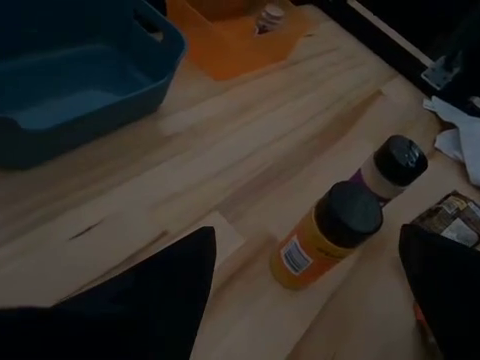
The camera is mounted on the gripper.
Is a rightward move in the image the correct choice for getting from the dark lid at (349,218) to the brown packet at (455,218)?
yes
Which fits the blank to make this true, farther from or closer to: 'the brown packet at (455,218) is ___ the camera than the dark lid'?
farther from
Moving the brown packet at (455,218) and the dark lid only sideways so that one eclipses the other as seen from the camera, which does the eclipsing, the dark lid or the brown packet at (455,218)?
the dark lid
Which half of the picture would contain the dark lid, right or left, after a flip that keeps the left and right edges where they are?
right
